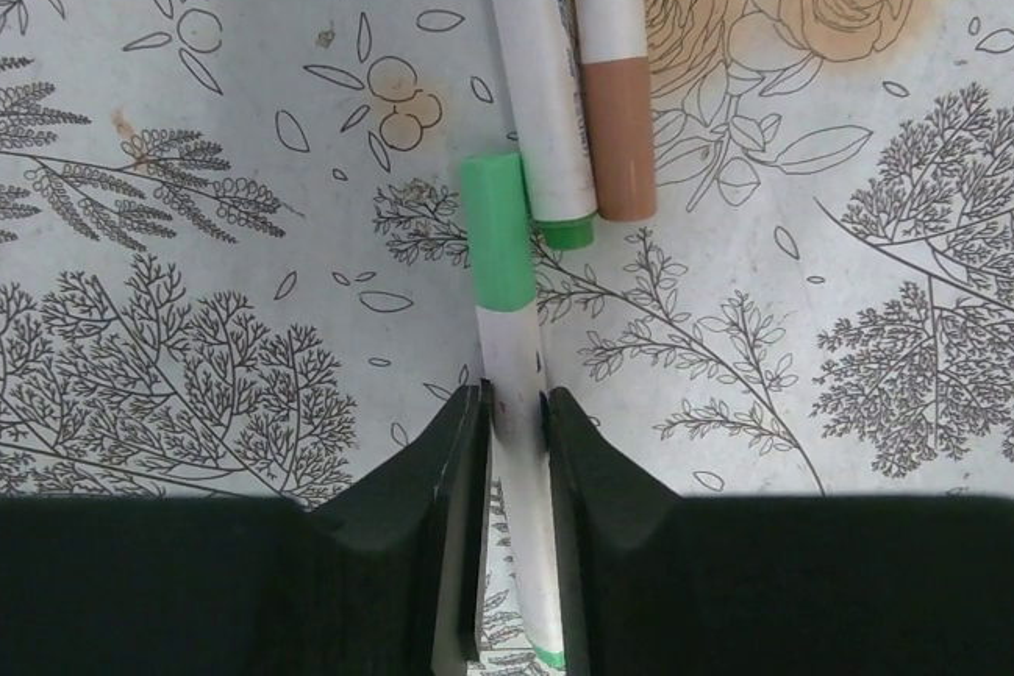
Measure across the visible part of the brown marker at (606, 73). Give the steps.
Actual size ≈ 1.3 cm
Opposite edges: (582, 75), (648, 70)
Apparent size = √((648 - 582)² + (75 - 70)²) = 66 px
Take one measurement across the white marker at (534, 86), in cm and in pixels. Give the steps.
Actual size ≈ 1.3 cm
Opposite edges: (508, 91), (576, 79)
Apparent size = √((576 - 508)² + (91 - 79)²) = 69 px
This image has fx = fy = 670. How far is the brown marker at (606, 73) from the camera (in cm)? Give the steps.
Depth = focal length × actual size / apparent size = 670 × 1.3 / 66 = 13.2 cm
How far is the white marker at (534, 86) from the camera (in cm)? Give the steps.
Depth = focal length × actual size / apparent size = 670 × 1.3 / 69 = 12.6 cm
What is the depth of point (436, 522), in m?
0.073
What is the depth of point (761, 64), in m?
0.134
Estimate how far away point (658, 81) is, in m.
0.133
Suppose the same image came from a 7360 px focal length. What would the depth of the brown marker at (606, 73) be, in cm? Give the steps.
Depth = focal length × actual size / apparent size = 7360 × 1.3 / 66 = 145.0 cm
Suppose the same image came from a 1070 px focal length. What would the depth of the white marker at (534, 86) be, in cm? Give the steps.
Depth = focal length × actual size / apparent size = 1070 × 1.3 / 69 = 20.2 cm
